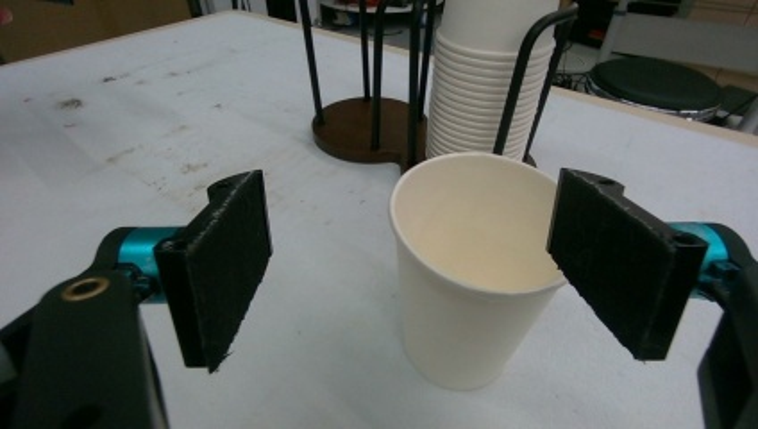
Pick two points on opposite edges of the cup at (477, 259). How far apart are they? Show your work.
Real span ≈ 10.4 cm
Edges: (468, 152), (489, 382)
Span in pixels = sqrt((489 - 468)^2 + (382 - 152)^2) = 231 px
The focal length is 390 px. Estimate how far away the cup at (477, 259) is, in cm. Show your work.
Depth = focal length * real span / span in pixels = 390 * 10.4 / 231 = 17.6 cm
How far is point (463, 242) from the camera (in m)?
0.19
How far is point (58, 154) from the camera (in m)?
0.33
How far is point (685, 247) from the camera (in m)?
0.06
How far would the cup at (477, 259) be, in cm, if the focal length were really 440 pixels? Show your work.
Depth = focal length * real span / span in pixels = 440 * 10.4 / 231 = 19.8 cm
